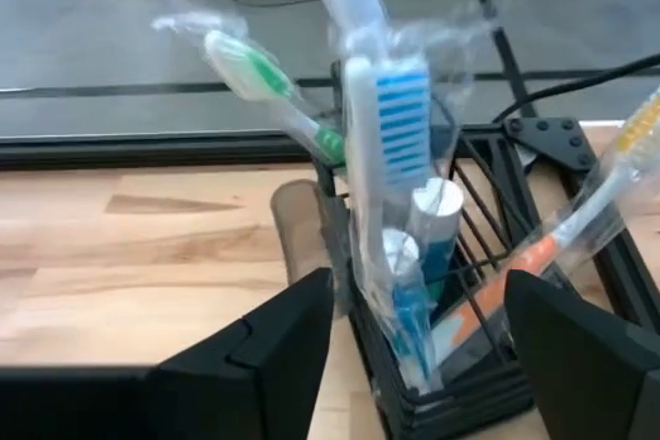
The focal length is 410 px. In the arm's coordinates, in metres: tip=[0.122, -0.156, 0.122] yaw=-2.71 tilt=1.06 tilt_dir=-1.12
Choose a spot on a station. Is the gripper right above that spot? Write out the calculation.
Station: at (463, 364)
Going straight down, the gripper lands at: (414, 375)
Gap right in the picture ≈ 0.020 m
Gap up in the picture ≈ 0.004 m
Picture right, in the arm's axes = (cos(yaw), sin(yaw)) = (cos(-2.71), sin(-2.71)) = (-0.908, -0.418)
Picture up, in the arm's axes = (-sin(yaw), cos(yaw)) = (0.418, -0.908)
Move = gap right * picture right + gap up * picture up = 0.020 * (-0.908, -0.418) + 0.004 * (0.418, -0.908) = (-0.016, -0.012) m
Goal = tip + move = (0.122, -0.156) + (-0.016, -0.012) = (0.106, -0.168) m
Length of the move = sqrt((-0.016)^2 + (-0.012)^2) = 0.02000 m
Lined up (within 0.02 m)? 0.02000 >= 0.02, so no
